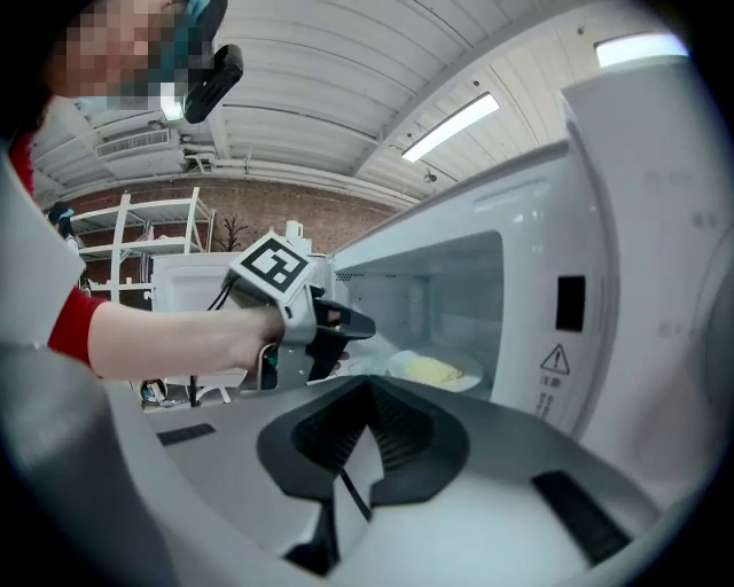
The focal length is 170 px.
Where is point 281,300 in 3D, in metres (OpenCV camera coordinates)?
(-0.083, 0.009, 0.155)

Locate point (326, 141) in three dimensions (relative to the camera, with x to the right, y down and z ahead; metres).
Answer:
(-0.474, -1.686, 1.566)

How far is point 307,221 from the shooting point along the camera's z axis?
80.74 inches

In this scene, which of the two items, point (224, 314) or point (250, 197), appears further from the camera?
point (250, 197)

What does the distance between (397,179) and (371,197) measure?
1.637 ft

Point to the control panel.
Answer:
(568, 308)

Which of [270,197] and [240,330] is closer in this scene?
[240,330]

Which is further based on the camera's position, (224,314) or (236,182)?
(236,182)

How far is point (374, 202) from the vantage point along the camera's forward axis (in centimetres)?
247.4

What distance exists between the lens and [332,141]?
157.2cm

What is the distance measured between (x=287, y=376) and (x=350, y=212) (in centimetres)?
247.1

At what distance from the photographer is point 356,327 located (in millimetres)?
218

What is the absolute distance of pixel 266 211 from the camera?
5.908 ft

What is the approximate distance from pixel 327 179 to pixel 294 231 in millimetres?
840

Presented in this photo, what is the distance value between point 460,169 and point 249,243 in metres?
2.86

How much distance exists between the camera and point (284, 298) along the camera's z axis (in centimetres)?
15.8

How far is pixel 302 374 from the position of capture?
168mm

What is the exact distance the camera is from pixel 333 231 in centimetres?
221.3
